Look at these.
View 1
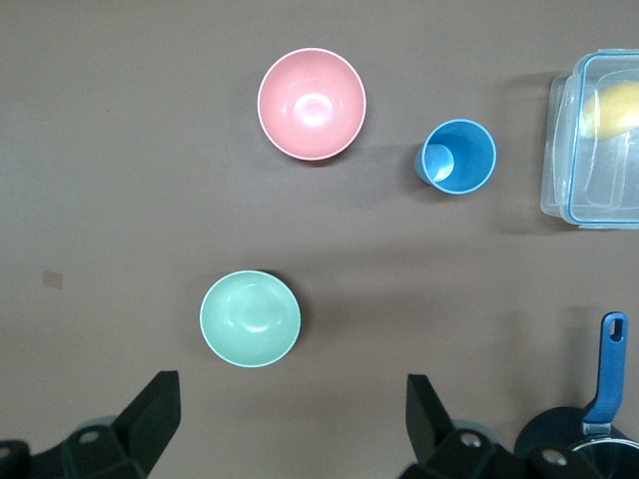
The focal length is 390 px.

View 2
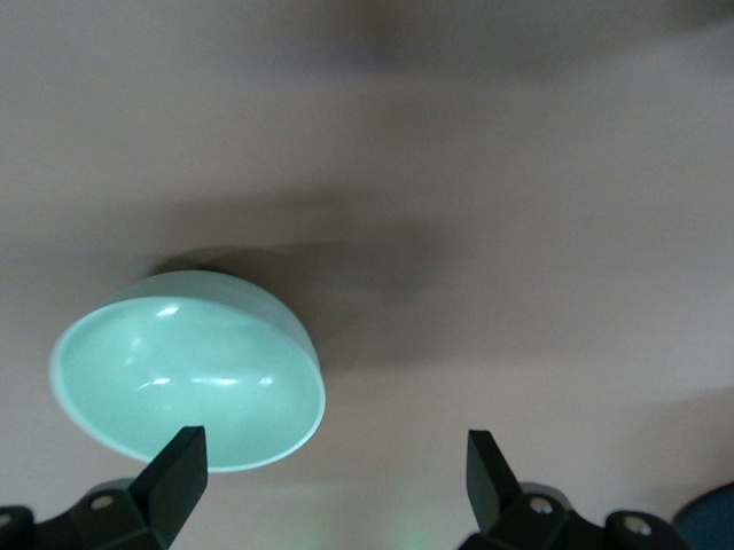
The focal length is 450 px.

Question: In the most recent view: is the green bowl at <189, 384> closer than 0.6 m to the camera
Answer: Yep.

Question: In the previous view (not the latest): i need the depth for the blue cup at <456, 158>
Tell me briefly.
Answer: Depth: 0.520 m.

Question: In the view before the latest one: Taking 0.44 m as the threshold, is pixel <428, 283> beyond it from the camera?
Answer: Yep.

